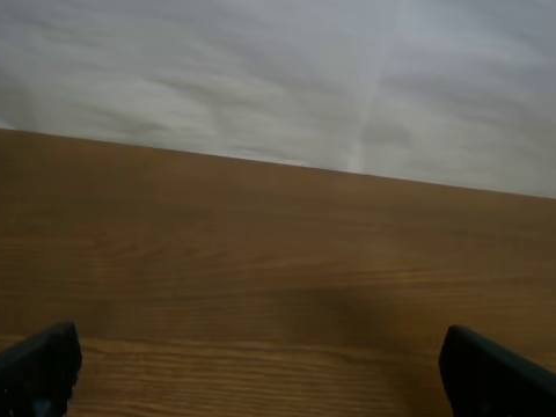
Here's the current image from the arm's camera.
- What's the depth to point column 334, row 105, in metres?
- About 0.594 m.
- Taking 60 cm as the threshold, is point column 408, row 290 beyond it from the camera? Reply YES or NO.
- NO.
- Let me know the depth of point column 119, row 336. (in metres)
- Around 0.289 m.
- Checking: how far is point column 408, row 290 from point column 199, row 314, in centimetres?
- They're about 23.2 cm apart.
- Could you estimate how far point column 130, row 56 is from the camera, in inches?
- The camera is 19.0 in from point column 130, row 56.
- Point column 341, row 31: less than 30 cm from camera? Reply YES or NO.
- NO.
